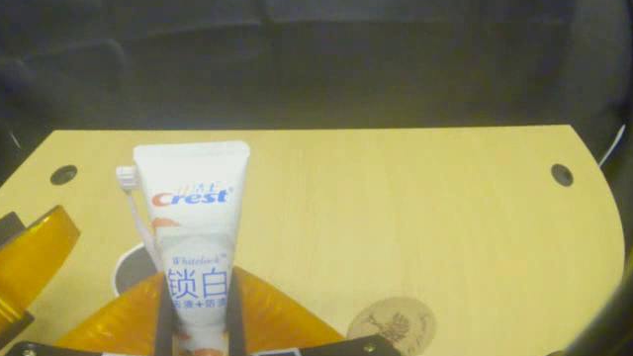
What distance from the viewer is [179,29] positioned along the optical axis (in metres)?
0.48

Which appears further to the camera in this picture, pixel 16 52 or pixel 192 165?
pixel 16 52

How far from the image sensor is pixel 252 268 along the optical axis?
1.117 ft

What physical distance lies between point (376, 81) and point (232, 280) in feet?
1.63

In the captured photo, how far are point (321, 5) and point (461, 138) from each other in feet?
1.15

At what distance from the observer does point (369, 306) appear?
0.32m

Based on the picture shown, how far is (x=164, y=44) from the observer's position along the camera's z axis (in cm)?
49.6

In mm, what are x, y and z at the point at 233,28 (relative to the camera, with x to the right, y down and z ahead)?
(-127, -292, 482)

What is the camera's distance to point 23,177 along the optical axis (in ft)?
1.26

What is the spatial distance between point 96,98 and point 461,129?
2.567 feet

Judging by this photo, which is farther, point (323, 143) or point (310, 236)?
point (323, 143)

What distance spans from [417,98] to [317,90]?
193 mm

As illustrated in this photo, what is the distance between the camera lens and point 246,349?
8.6 cm

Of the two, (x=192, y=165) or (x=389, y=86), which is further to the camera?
(x=389, y=86)

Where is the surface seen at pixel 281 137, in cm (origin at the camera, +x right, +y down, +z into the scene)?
(-5.8, -7.5, 52.4)

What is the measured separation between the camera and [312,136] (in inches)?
20.86

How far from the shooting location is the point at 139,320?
92 millimetres
